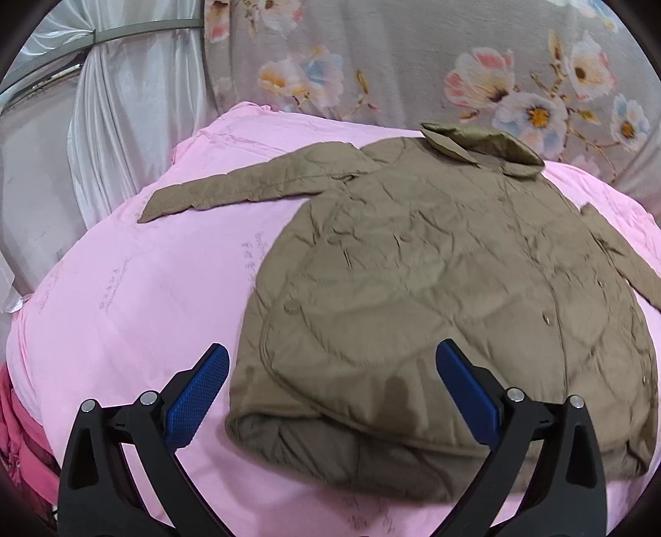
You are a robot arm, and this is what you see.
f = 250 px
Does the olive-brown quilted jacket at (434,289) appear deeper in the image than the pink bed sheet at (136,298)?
No.
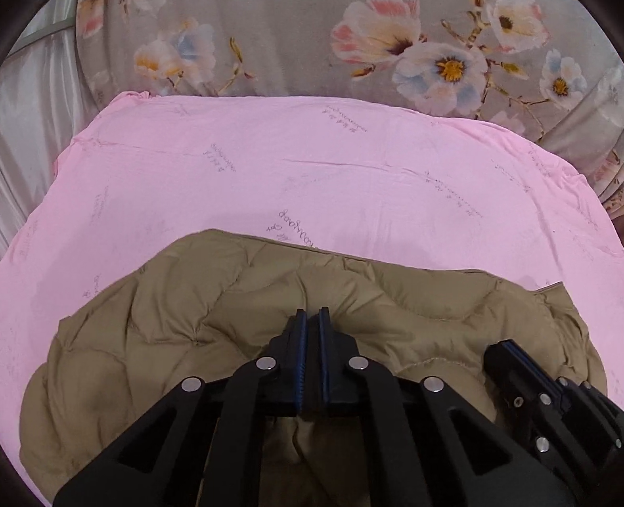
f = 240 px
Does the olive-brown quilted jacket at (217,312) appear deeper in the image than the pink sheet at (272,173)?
No.
